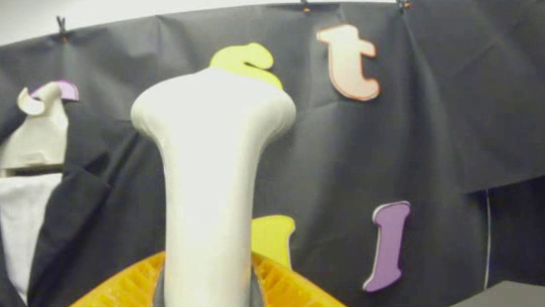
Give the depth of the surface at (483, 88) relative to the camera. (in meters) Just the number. 0.760
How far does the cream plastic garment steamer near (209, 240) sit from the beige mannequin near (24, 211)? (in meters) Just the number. 0.336
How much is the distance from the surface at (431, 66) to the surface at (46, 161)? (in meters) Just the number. 1.101
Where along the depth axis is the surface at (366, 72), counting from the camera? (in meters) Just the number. 0.956
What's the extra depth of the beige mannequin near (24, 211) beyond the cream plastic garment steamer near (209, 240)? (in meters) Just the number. 0.189
